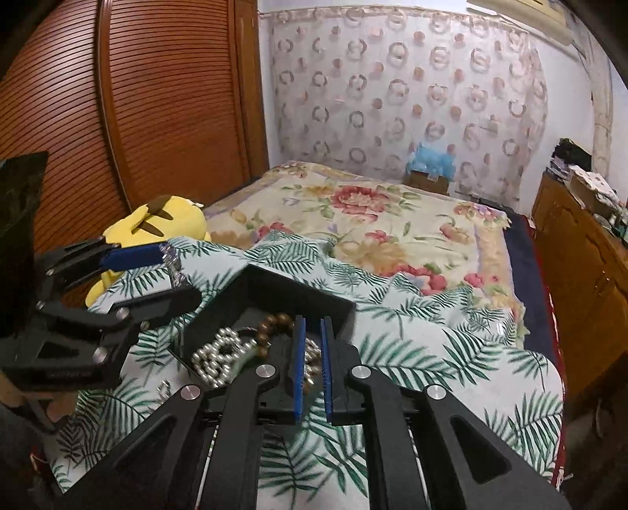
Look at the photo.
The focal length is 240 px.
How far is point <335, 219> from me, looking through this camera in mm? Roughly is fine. 957
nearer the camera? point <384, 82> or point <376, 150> point <384, 82>
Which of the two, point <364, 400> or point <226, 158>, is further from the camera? point <226, 158>
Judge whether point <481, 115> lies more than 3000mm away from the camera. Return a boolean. false
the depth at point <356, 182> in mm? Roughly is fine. 1218
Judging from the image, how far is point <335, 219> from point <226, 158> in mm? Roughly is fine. 666
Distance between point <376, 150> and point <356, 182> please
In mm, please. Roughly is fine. 800
